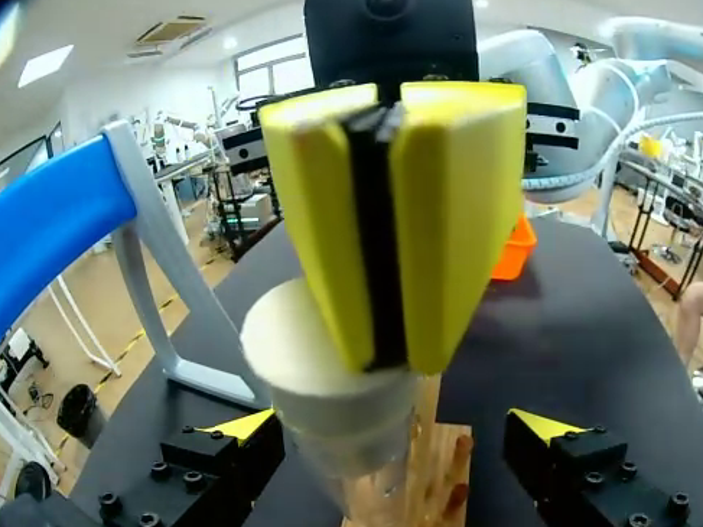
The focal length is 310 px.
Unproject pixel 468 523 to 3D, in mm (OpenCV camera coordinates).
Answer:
(78, 183, 147)

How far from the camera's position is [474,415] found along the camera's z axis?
0.749ft

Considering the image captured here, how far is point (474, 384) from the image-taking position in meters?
0.257

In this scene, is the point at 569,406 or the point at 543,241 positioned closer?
the point at 569,406

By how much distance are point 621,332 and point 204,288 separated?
457 mm

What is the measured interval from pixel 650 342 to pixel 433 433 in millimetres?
320

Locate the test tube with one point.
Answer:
(373, 497)

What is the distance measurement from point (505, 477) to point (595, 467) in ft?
0.580

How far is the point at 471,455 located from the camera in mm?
195

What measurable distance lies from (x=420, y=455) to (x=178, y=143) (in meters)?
3.551

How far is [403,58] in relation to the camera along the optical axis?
0.100 meters

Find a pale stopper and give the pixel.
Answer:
(318, 374)

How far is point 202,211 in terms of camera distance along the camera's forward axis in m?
3.625

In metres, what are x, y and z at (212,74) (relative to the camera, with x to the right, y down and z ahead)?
(-2.773, -3.706, 4.670)

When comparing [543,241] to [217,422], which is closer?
[217,422]

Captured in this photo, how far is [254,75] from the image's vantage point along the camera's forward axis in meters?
4.997

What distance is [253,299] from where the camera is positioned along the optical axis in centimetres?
42.3

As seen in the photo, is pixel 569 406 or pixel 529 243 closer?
pixel 569 406

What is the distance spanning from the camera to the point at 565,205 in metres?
2.737
